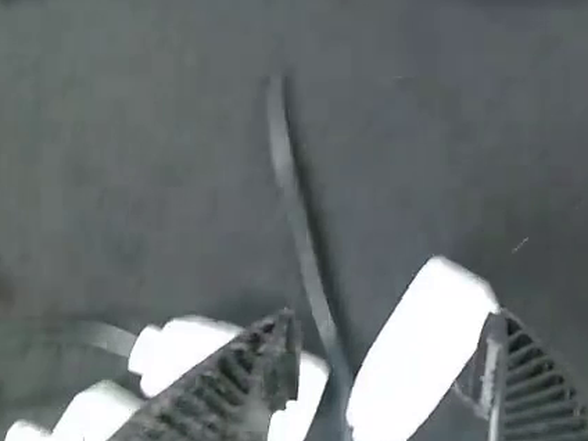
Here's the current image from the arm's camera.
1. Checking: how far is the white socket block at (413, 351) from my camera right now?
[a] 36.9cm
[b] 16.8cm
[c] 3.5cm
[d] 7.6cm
b
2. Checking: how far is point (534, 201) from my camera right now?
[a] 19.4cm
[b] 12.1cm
a
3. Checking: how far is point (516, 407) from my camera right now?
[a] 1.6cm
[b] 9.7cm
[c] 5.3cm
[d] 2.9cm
b
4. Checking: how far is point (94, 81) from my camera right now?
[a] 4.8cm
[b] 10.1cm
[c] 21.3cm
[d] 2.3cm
c
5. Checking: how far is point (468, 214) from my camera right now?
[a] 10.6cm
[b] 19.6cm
b
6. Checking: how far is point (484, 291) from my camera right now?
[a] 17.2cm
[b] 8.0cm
a
